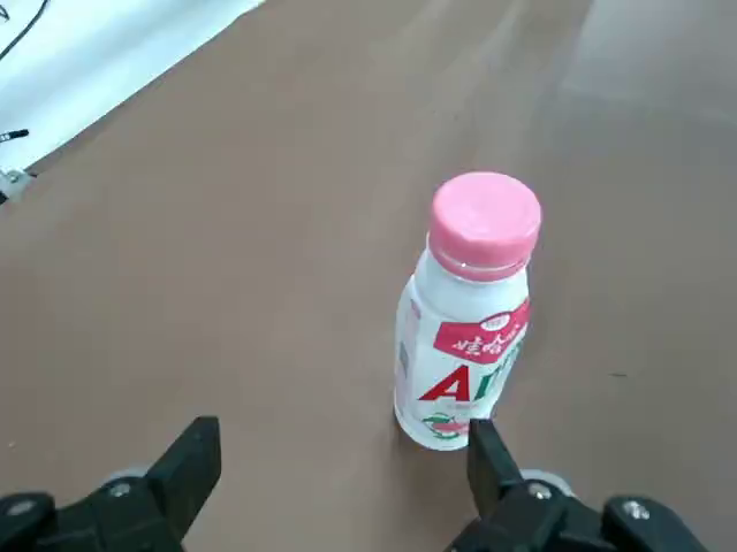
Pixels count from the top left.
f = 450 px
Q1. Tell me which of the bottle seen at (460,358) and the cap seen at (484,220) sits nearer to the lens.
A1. the cap

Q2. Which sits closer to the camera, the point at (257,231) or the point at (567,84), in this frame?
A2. the point at (257,231)

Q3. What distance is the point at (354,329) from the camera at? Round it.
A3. 14 inches

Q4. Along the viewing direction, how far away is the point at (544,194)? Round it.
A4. 18 inches

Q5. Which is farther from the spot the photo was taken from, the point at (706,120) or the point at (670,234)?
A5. the point at (706,120)

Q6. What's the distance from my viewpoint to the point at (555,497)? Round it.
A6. 4 inches

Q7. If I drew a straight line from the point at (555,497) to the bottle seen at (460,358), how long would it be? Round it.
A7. 4 inches

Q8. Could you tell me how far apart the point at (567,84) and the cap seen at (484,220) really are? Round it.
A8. 20 inches

